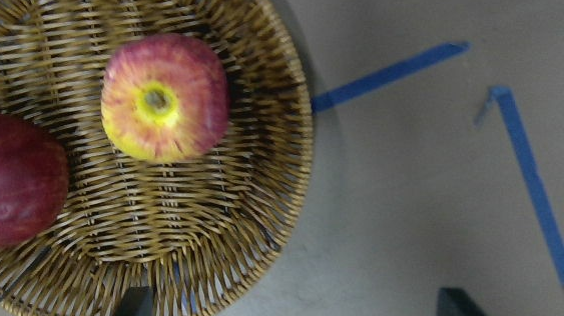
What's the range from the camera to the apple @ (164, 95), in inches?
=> around 8.7 in
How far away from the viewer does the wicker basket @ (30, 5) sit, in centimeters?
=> around 26.0 cm
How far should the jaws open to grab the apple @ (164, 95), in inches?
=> around 2.5 in
